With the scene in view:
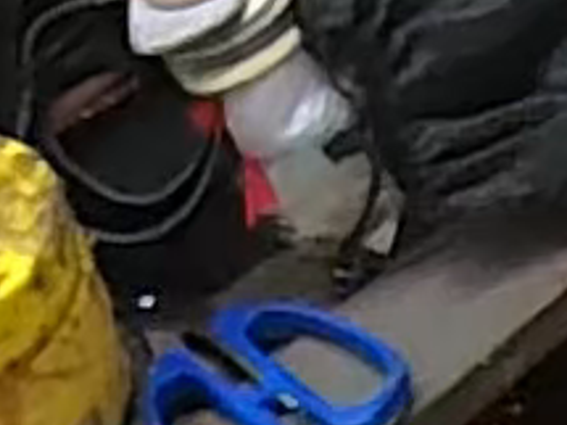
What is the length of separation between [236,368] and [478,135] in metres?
0.116

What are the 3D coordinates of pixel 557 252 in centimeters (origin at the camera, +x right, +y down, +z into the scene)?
(9.7, 1.4, 59.4)

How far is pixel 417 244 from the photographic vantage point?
61.6cm

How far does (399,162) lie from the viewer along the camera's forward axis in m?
0.576

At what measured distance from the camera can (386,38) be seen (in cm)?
56.7

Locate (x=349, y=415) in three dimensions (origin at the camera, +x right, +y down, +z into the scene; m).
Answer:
(0.021, 0.067, 0.553)

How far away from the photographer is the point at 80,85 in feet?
2.257

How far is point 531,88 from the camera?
60.7cm

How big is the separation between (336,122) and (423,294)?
0.077m

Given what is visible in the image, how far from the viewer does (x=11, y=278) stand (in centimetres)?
51.1

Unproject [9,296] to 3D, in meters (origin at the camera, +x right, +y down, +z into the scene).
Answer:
(-0.081, 0.025, 0.511)

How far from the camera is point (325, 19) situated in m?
0.558

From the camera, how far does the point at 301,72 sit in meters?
0.558

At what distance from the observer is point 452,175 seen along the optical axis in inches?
22.63
